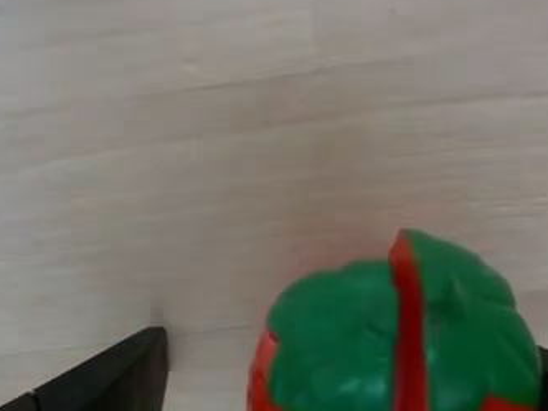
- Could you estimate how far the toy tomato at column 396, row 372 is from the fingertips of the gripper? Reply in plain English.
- The gap between the jaw tips and the toy tomato at column 396, row 372 is about 4 cm.
